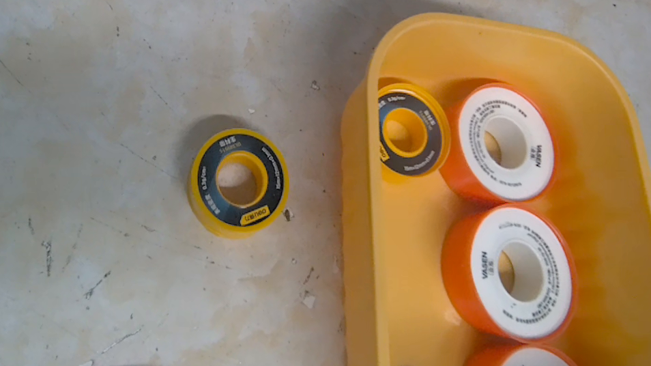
In reality, the orange-rimmed sealing tape spool @ (506, 262) is 3.0 inches wide.
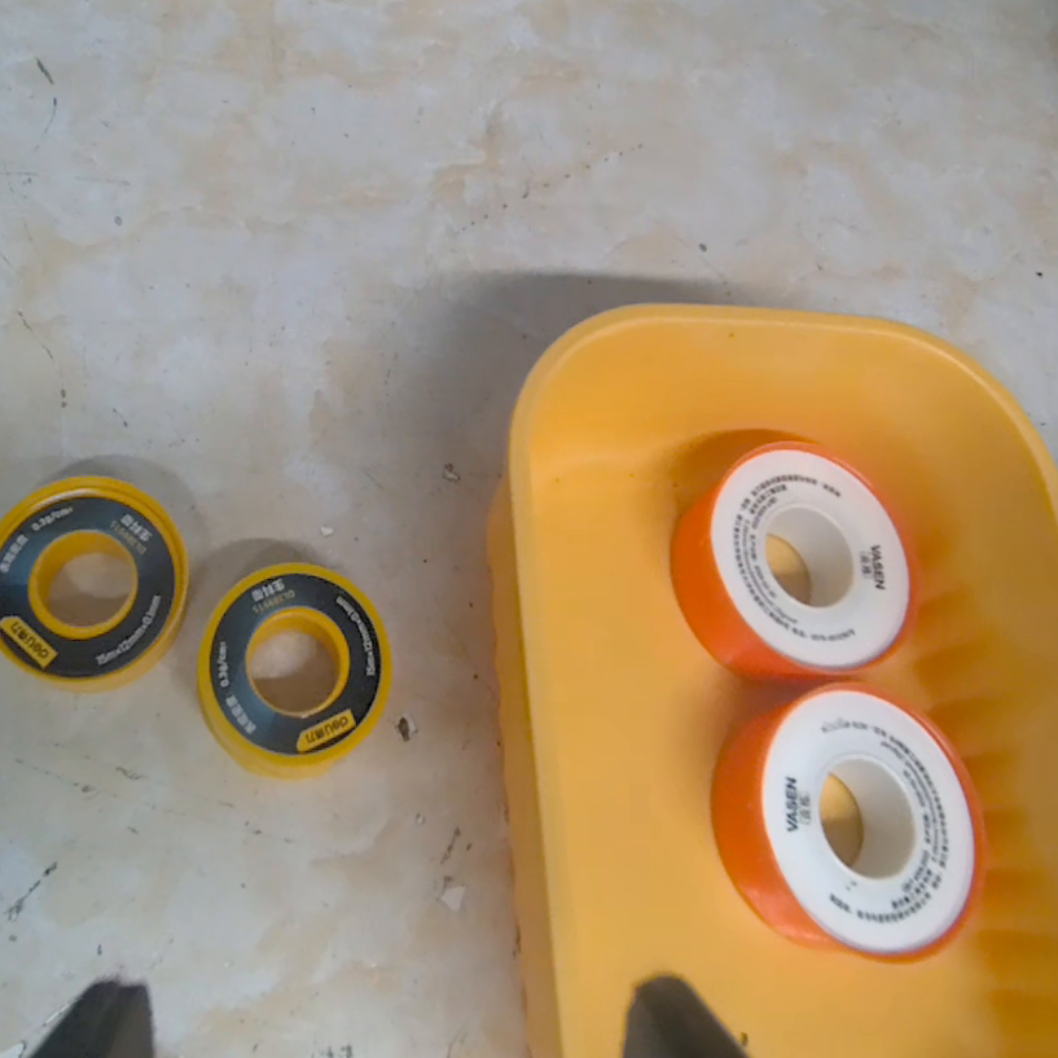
In reality, the sealing tape spool @ (878, 894) is 2.9 inches wide.
